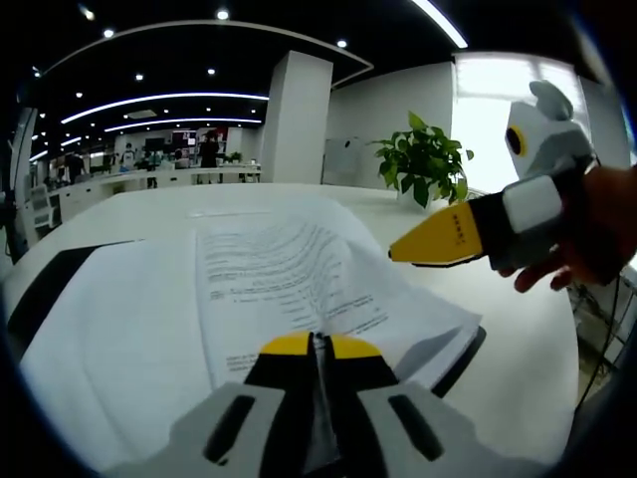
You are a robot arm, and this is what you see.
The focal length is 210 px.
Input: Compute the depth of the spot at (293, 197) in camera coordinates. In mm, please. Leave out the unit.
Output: 638
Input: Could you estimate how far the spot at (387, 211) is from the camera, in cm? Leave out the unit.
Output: 59.7
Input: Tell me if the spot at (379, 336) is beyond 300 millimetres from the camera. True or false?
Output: false
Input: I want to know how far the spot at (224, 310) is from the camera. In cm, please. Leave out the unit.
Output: 12.8
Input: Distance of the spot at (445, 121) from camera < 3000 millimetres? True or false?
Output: true
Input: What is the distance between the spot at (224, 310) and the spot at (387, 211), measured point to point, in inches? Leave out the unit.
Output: 21.8
